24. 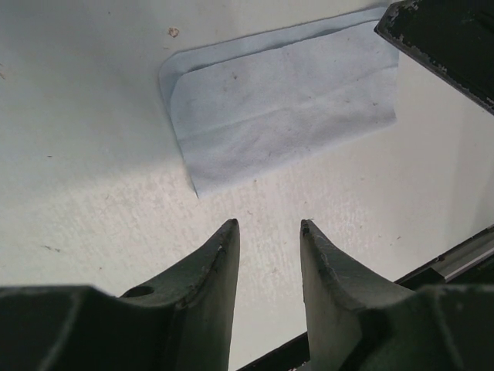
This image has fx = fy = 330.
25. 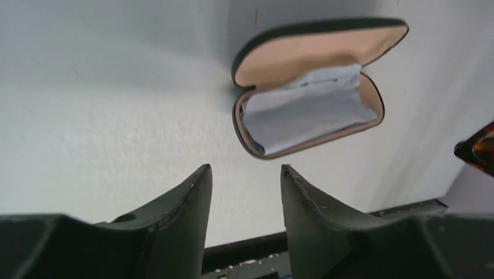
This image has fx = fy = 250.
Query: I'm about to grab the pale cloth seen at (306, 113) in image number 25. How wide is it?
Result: Around 5.5 cm, I'd say.
